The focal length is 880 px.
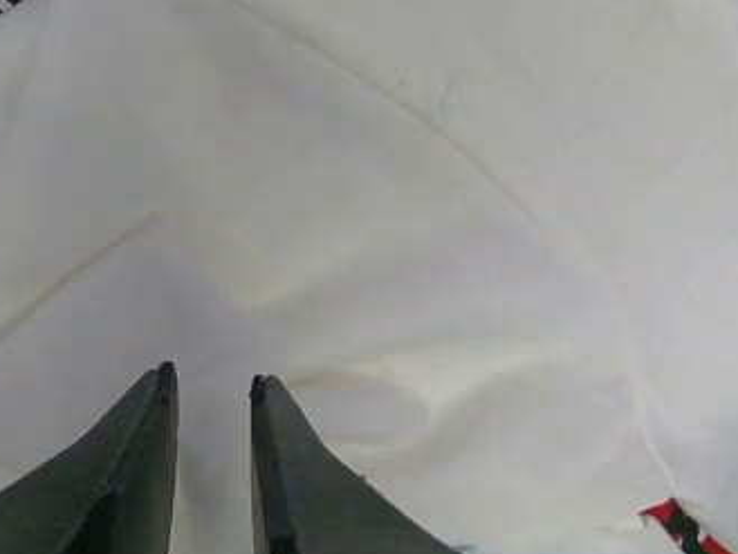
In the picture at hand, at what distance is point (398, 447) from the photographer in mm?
280

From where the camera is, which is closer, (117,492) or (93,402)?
(117,492)

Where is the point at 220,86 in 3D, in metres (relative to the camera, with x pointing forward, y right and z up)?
(0.212, -0.036, 0.046)

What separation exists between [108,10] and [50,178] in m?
0.04

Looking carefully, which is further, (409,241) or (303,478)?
(409,241)

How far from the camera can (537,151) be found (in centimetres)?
25.9

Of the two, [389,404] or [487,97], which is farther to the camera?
[389,404]

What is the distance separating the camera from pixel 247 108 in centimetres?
21.7

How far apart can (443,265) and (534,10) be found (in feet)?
0.24

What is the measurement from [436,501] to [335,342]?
0.07 m

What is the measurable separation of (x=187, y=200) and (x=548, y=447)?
6.13 inches

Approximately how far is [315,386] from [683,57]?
0.14m

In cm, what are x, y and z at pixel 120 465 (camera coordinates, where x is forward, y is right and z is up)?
(9.7, -2.8, -2.2)

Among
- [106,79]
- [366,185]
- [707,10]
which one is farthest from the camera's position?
[707,10]

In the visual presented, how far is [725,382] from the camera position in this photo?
1.068 feet

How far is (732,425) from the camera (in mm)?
335

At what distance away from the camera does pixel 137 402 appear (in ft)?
0.40

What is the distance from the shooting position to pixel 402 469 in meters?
0.28

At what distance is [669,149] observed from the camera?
0.911ft

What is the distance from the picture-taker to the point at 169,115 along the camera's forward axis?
210mm

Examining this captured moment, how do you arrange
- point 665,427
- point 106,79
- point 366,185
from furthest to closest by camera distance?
point 665,427
point 366,185
point 106,79

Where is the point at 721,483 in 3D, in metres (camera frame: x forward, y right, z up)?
(0.345, 0.130, -0.077)

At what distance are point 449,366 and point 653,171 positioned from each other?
0.09 metres
